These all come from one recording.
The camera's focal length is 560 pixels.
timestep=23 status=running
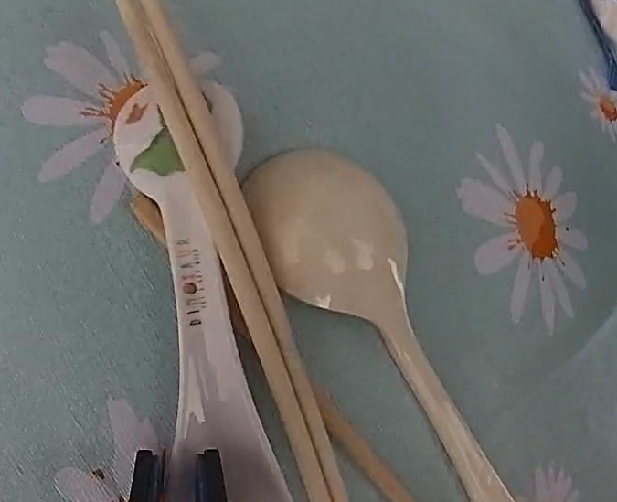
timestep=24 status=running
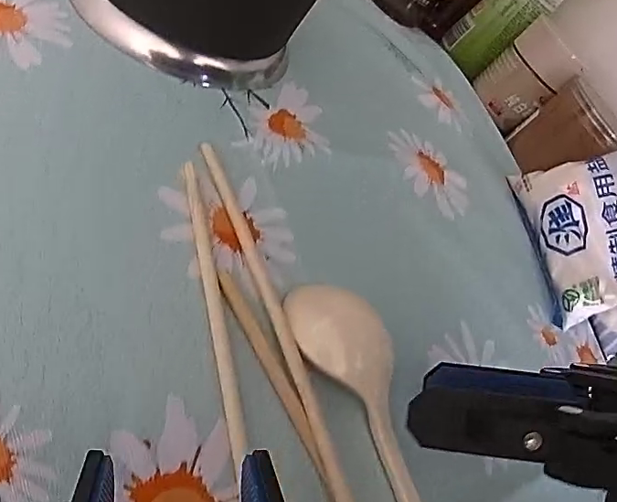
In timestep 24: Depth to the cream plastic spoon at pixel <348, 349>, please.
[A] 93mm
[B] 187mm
[B] 187mm
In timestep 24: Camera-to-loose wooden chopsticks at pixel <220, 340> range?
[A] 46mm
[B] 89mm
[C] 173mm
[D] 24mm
[C] 173mm
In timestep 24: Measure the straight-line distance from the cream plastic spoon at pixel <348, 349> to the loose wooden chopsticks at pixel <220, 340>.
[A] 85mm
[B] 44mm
[B] 44mm
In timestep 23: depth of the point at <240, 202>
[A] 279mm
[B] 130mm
[B] 130mm
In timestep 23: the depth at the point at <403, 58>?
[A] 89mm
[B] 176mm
[B] 176mm
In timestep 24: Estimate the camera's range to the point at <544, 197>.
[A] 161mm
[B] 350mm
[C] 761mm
[B] 350mm
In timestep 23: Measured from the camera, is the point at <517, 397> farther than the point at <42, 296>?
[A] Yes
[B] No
[A] Yes
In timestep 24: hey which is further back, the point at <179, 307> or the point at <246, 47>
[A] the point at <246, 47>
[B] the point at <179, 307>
[A] the point at <246, 47>
